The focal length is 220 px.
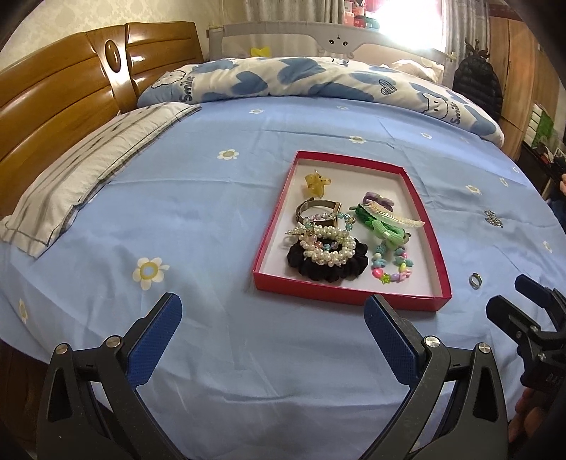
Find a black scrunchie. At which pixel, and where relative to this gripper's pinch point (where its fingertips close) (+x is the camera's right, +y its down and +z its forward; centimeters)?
[327, 270], offset (5.5, 0.3, 8.3)

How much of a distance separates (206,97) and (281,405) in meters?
0.983

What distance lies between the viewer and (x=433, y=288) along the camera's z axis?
0.200 metres

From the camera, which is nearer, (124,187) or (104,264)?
(104,264)

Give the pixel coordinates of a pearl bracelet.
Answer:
(327,244)

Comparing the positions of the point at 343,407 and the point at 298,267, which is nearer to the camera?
the point at 343,407

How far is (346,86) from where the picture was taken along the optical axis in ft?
2.354

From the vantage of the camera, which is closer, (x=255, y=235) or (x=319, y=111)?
(x=255, y=235)

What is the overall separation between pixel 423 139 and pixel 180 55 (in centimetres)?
149.1

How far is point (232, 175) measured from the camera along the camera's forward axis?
379 millimetres

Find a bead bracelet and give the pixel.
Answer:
(391, 270)

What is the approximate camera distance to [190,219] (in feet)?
0.972

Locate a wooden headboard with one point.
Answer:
[52, 106]

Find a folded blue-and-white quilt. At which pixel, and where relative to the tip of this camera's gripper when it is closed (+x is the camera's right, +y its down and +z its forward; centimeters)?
[300,80], offset (11.4, -66.8, 61.1)

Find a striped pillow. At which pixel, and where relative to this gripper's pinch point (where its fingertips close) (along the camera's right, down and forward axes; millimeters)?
[92, 169], offset (-426, -184, 237)

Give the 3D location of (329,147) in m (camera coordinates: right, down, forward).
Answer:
(0.126, -0.191, 0.454)

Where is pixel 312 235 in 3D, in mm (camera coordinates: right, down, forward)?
(41, 3, 227)

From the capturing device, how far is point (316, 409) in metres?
0.130

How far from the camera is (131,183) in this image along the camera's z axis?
0.381 metres

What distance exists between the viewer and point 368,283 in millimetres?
218

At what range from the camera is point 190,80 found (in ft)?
2.371

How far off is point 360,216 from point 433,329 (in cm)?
17.9

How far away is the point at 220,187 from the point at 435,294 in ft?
1.149
